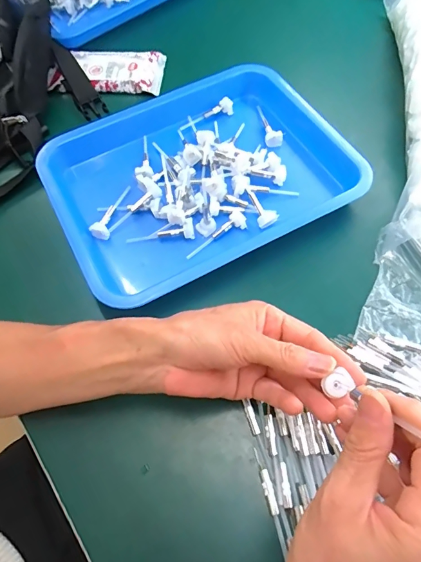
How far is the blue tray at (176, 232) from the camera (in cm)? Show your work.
Opposite edges: (67, 241), (327, 121)
Real span ≈ 28.8 cm
Span in the image = √((327 − 67)² + (241 − 121)²) = 286 px
Focal length ≈ 410 px
Depth = focal length × real span / span in the image = 410 × 28.8 / 286 = 41.3 cm
